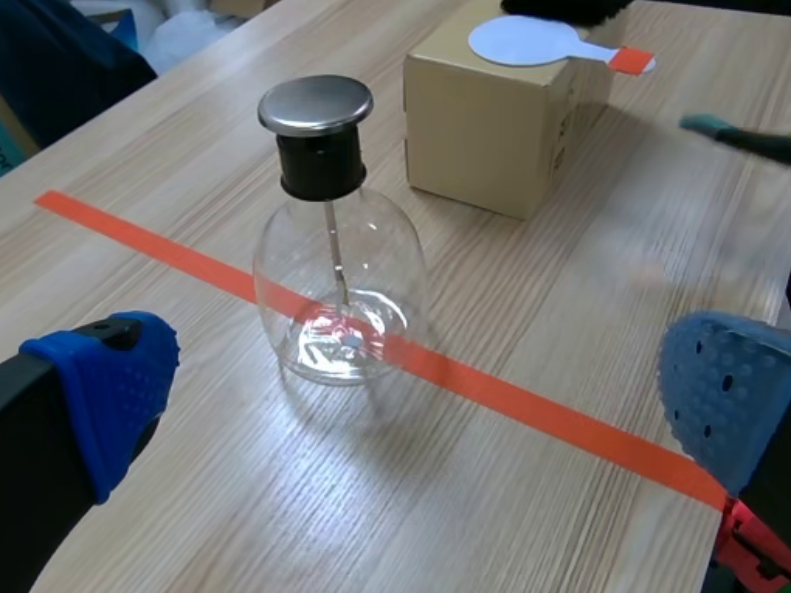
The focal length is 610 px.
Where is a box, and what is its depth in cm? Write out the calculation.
Location: (483, 121)
Edges: (413, 48), (571, 123)
Span in the image = √((571 − 413)² + (123 − 48)²) = 175 px
Actual span ≈ 11.9 cm
Distance from the camera = focal length × actual span ÷ span in the image = 610 × 11.9 ÷ 175 = 41.5 cm
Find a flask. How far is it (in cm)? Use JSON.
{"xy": [337, 303], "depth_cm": 30.6}
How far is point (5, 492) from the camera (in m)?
0.07
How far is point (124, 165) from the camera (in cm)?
52.4
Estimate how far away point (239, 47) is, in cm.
65.6
